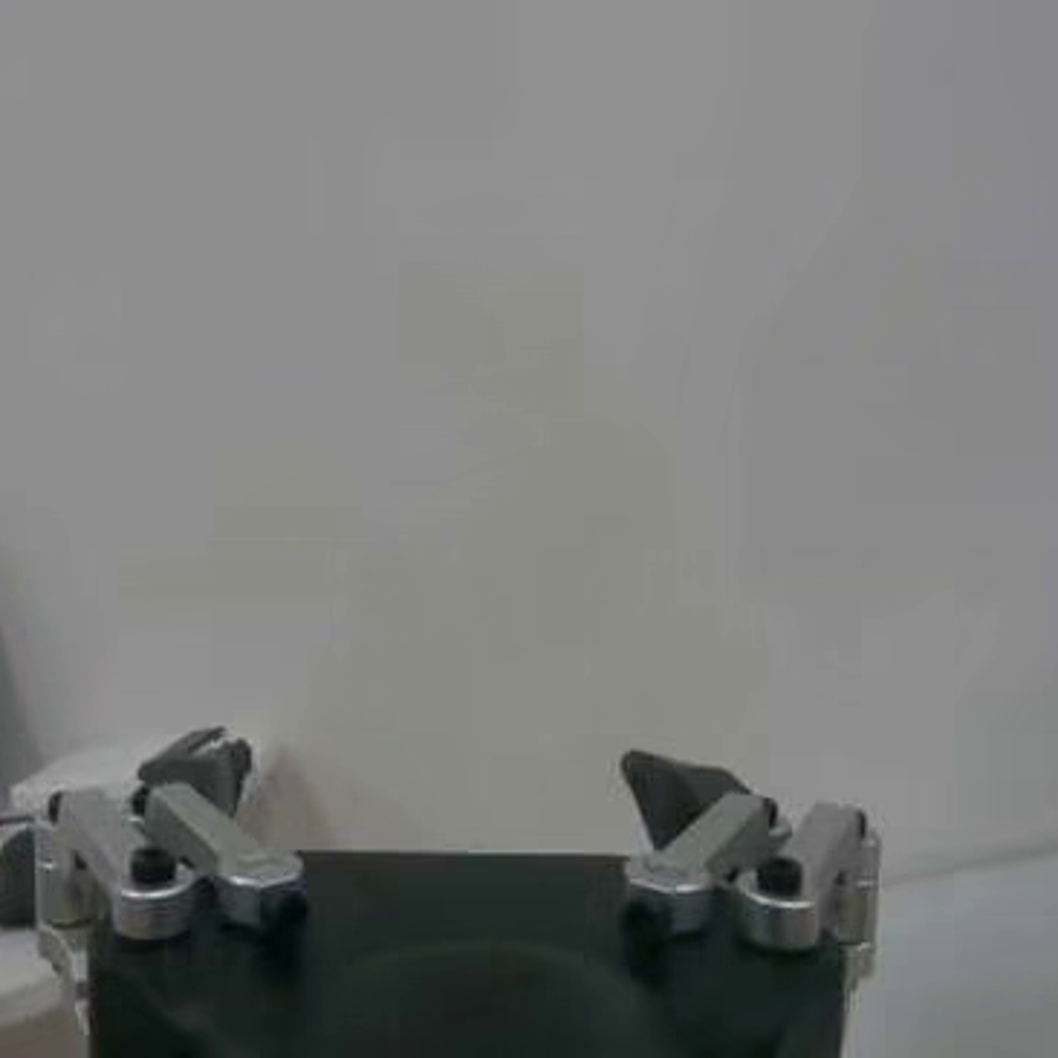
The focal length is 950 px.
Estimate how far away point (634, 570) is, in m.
0.709
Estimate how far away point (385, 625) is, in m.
0.755
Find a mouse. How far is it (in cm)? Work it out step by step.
Location: (10, 909)
Edge pixels: (13, 836), (13, 926)
Apparent size = 926 - 836 = 90 px
Real size ≈ 5.0 cm
Distance = focal length · real size / apparent size = 950 · 5.0 / 90 = 52.8 cm
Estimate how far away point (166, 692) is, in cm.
80.1
